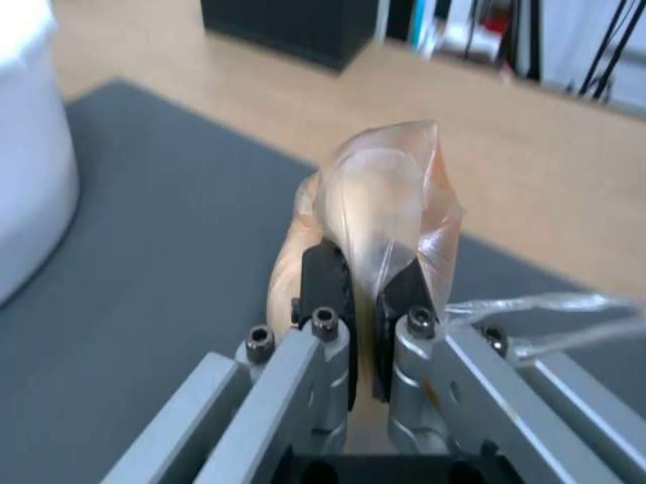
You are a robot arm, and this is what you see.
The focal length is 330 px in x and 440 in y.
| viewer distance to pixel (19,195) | 173mm |
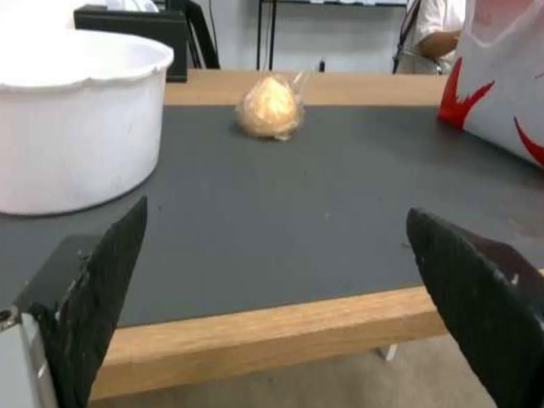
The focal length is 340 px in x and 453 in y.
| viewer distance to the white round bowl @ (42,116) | 256mm |
